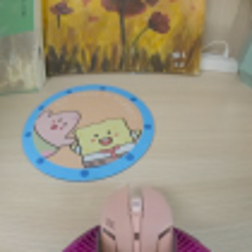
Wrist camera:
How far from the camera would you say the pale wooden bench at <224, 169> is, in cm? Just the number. 27.6
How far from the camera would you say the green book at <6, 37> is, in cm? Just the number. 34.5
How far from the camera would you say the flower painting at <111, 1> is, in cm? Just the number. 36.0
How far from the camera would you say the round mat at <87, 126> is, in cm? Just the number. 33.3
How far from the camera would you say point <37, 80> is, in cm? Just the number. 40.1
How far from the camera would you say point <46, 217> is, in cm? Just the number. 22.3
